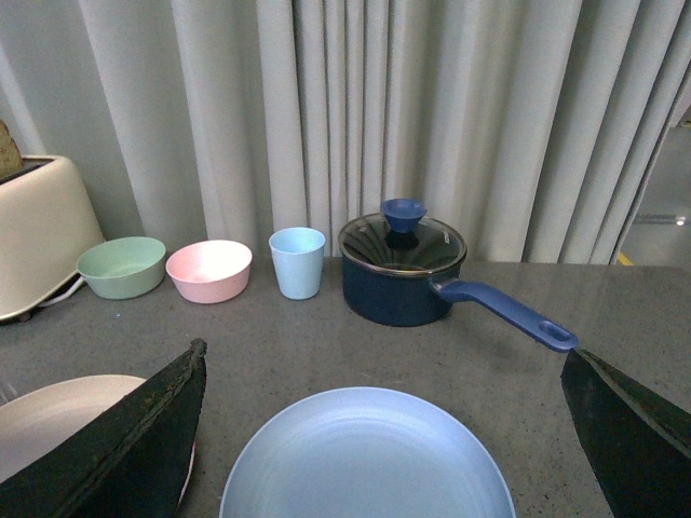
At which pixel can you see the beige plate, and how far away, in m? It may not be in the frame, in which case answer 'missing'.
<54, 414>, 0.407 m
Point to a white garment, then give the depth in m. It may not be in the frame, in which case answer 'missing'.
missing
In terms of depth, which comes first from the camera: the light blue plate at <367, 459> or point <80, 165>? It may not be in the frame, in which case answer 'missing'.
The light blue plate at <367, 459>
